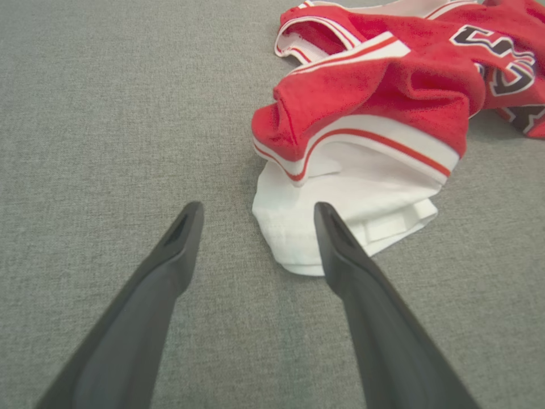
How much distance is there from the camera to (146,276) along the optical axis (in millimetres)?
68

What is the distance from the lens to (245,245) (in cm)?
14.7

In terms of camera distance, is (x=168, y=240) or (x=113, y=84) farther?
(x=113, y=84)

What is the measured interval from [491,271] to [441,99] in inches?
4.16

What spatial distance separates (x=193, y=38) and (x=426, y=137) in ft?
0.662

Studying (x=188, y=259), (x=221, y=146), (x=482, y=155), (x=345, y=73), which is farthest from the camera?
(x=482, y=155)

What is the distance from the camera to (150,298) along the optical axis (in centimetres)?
6.5

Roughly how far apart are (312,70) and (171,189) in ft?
0.316

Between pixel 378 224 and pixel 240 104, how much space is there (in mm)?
122

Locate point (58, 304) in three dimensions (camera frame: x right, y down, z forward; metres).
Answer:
(-0.099, 0.047, 0.119)

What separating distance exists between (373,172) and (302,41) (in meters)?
0.137

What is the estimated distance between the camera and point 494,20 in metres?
0.192

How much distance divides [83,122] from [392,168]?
19.1 cm

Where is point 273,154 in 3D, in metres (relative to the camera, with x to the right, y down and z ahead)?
(0.000, -0.022, 0.123)

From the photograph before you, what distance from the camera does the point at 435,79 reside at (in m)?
0.130

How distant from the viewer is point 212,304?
0.435 feet

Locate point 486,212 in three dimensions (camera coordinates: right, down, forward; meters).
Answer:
(0.137, 0.005, 0.186)

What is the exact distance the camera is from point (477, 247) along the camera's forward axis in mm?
174

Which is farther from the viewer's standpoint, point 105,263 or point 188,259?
point 105,263

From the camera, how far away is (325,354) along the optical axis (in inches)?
5.30

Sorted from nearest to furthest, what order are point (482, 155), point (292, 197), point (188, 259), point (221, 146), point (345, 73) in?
point (188, 259)
point (345, 73)
point (292, 197)
point (221, 146)
point (482, 155)

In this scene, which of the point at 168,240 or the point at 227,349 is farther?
the point at 227,349

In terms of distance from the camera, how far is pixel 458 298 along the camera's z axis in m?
0.158
